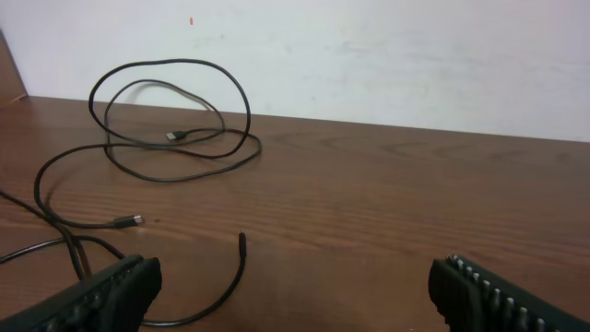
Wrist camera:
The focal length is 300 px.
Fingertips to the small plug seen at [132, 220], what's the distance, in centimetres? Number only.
29.2
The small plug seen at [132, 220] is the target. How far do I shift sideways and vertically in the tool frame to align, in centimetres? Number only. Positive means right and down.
-18.0, 12.4
